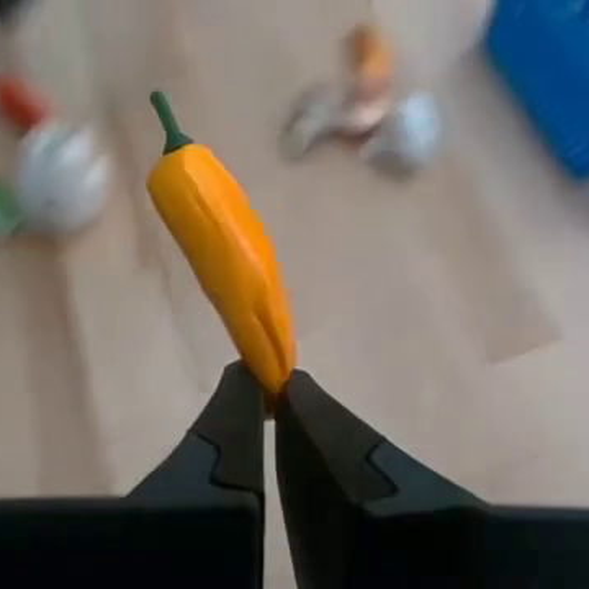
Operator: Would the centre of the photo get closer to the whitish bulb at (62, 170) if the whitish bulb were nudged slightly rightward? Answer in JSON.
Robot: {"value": "yes"}
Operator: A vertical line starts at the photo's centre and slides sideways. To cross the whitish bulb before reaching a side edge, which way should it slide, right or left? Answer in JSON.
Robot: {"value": "left"}
